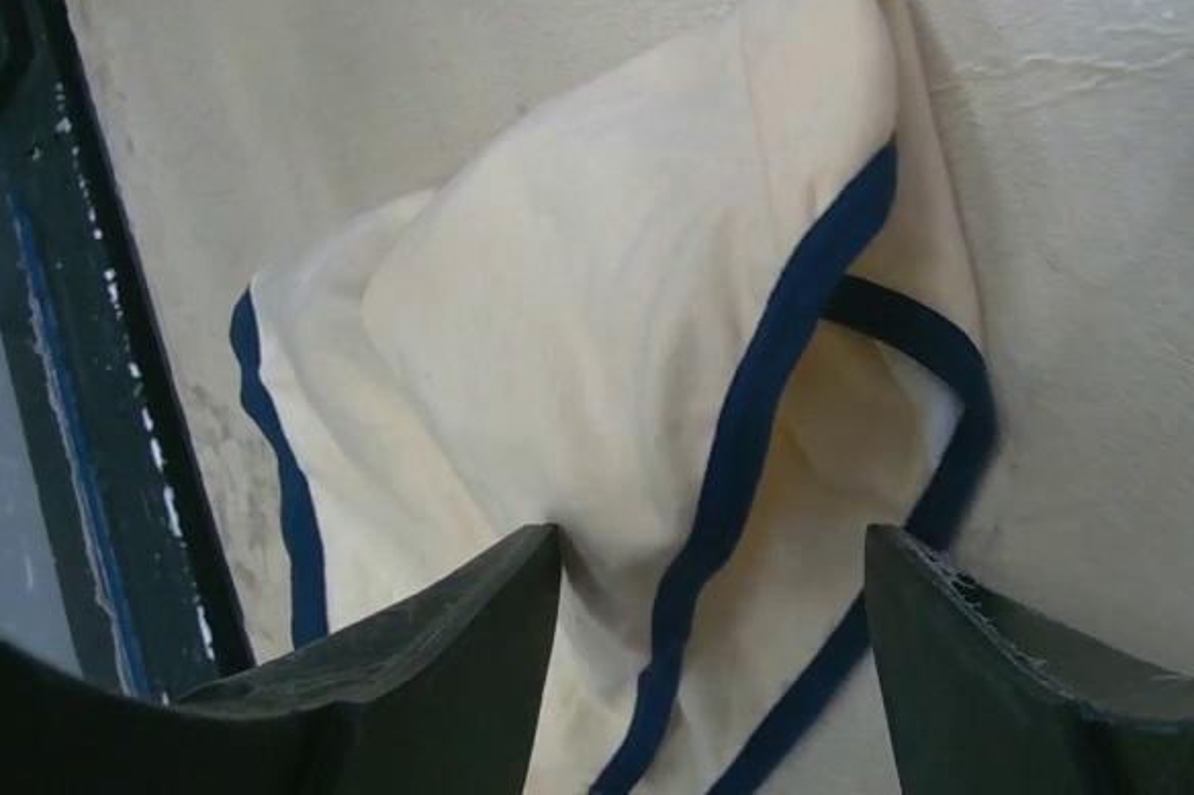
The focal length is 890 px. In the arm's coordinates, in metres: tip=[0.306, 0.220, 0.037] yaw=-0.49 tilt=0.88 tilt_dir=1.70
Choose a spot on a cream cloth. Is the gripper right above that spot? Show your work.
Cream cloth: pixel (542, 354)
Spot straight below the gripper: (705, 534)
Gap right in the image ≈ -0.027 m
Gap up in the image ≈ 0.029 m
Image right, in the arm's axes = (cos(yaw), sin(yaw)) = (cos(-0.49), sin(-0.49)) = (0.882, -0.471)
Image up, in the arm's axes = (-sin(yaw), cos(yaw)) = (0.471, 0.882)
Move = gap right × image right + gap up × image up = -0.027 × (0.882, -0.471) + 0.029 × (0.471, 0.882) = (-0.010, 0.038) m
Goal = tip + move = (0.306, 0.220) + (-0.010, 0.038) = (0.296, 0.258) m
Length of the move = √((-0.010)² + 0.038²) = 0.039 m
Lined up (within 0.02 m)? 0.039 ≥ 0.02, so no
